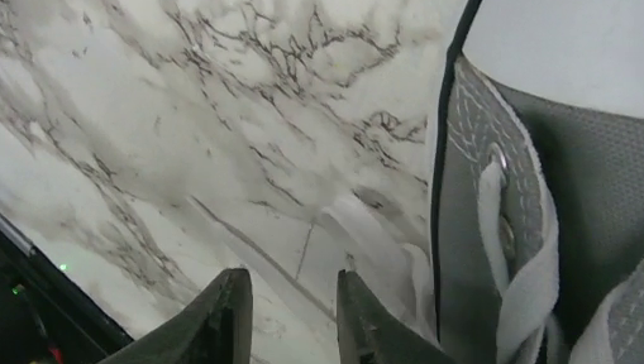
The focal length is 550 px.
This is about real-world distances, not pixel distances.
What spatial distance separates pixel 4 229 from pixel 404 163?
0.985ft

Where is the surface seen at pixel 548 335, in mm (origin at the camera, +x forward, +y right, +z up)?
(109, 45, -31)

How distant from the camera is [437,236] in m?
0.144

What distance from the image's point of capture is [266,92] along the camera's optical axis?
7.62 inches

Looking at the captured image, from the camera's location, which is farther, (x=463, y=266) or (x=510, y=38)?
(x=463, y=266)

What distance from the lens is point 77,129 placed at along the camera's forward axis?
26.6 cm

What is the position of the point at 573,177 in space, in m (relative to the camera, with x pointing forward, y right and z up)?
(0.101, 0.046, 0.001)

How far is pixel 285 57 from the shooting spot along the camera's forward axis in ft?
0.602

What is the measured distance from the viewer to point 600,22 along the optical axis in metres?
0.092

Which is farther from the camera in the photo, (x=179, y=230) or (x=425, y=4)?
(x=179, y=230)

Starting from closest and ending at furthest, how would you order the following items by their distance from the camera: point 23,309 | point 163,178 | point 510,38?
point 510,38
point 163,178
point 23,309

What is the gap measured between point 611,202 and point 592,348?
2.7 centimetres

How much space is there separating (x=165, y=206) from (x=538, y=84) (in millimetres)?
188

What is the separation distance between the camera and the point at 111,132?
0.252 metres

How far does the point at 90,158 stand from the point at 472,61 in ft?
0.696

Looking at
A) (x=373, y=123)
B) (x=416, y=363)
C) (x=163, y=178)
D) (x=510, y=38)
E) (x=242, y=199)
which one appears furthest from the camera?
(x=163, y=178)

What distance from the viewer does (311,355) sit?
0.749ft

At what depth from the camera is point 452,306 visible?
0.144m

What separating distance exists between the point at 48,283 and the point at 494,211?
31.5 centimetres

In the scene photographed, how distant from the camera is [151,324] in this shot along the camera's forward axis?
0.294 meters

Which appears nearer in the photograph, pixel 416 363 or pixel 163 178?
pixel 416 363

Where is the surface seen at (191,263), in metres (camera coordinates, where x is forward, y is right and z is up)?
(0.253, -0.061, -0.038)
